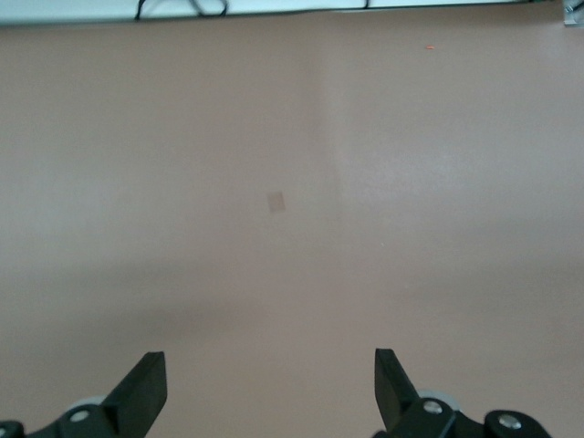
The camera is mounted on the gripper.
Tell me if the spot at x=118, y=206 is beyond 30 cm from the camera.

Yes

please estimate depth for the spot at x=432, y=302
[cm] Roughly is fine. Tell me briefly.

It's 56 cm away.

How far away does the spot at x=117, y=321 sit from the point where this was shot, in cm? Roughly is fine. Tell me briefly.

53 cm.

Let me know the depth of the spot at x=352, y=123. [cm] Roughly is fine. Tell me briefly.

54 cm or so.

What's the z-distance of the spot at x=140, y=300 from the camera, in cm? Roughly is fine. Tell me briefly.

Estimated at 53 cm.

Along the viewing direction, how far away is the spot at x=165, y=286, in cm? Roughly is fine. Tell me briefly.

Estimated at 53 cm.

